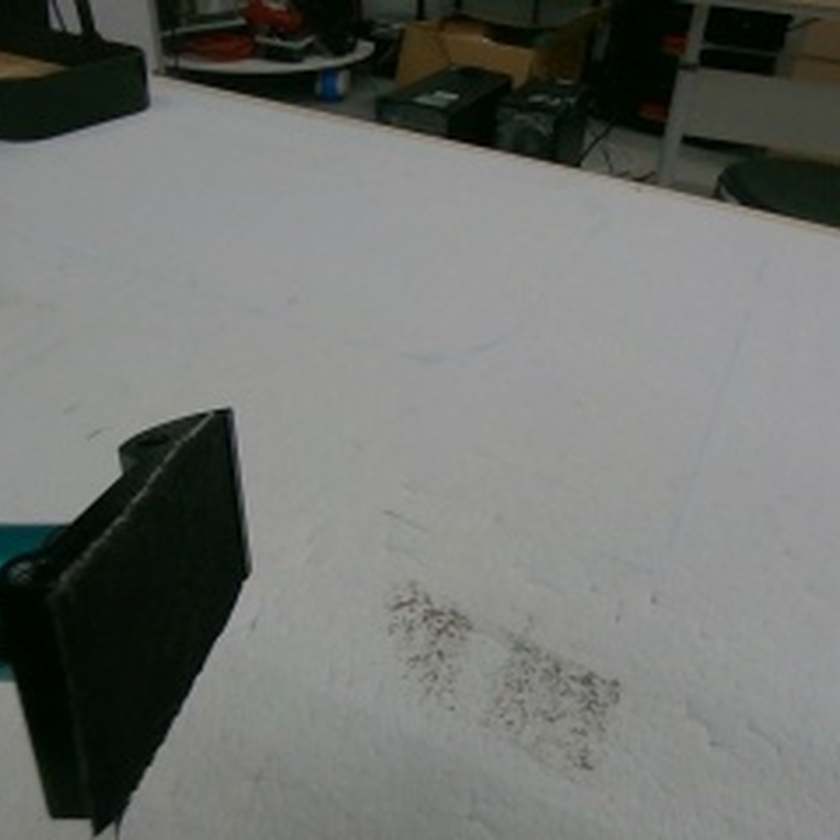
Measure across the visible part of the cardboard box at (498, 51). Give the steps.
Physical span ≈ 64.2 cm
Endpoints: (399, 56), (584, 47)
Span in pixels = sqrt((584 - 399)^2 + (56 - 47)^2) = 185 px
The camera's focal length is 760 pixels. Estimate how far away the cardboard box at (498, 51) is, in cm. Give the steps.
Distance from the camera = focal length * physical span / span in pixels = 760 * 64.2 / 185 = 263.7 cm
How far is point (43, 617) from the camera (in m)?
0.060
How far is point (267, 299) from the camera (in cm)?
26.5
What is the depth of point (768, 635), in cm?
16.4
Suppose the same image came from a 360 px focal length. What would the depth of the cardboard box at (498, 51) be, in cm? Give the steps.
Distance from the camera = focal length * physical span / span in pixels = 360 * 64.2 / 185 = 124.9 cm
